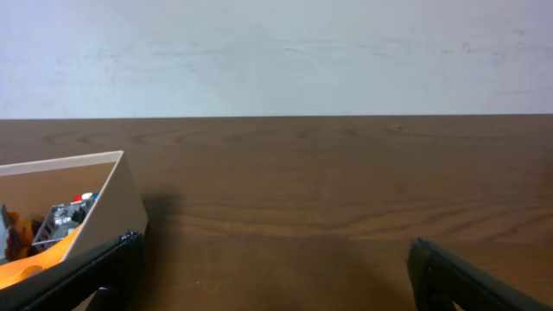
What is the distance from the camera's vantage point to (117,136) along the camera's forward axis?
0.57 metres

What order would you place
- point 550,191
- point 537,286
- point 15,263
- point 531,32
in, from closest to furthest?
point 15,263 → point 537,286 → point 550,191 → point 531,32

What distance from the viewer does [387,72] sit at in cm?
55.3

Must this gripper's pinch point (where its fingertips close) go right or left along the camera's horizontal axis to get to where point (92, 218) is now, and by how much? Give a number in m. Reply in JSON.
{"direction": "left", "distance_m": 0.142}

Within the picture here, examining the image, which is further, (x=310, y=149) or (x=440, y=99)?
(x=440, y=99)

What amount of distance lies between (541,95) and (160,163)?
742 millimetres

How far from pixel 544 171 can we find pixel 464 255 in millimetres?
244

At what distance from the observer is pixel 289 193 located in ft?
1.28

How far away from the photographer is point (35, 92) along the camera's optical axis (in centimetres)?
63.1

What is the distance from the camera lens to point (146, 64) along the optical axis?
57.5 cm

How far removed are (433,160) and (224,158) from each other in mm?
341

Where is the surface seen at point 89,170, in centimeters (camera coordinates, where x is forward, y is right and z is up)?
(29.1, -19.3, -1.7)

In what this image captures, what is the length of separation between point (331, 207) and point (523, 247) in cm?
20.3

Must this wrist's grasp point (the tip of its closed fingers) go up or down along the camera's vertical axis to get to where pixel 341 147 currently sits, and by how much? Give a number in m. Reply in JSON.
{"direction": "up", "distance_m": 0.047}

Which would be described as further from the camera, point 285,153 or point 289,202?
point 285,153

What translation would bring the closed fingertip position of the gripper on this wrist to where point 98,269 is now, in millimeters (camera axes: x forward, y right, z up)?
(-22, -45, 5)

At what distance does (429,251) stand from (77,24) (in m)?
0.69

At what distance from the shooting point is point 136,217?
31.1 centimetres

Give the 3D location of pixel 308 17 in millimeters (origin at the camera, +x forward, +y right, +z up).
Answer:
(510, 62, 250)

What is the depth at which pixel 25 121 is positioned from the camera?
0.66 metres

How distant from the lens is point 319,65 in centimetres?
55.3

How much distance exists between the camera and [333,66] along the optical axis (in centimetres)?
55.3

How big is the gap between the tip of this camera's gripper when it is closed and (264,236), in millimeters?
238

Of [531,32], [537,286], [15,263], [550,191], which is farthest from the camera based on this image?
[531,32]

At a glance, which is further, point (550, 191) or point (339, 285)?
point (550, 191)

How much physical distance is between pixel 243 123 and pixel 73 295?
1.787 feet

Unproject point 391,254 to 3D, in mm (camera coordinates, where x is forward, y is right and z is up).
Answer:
(294, 124, -106)
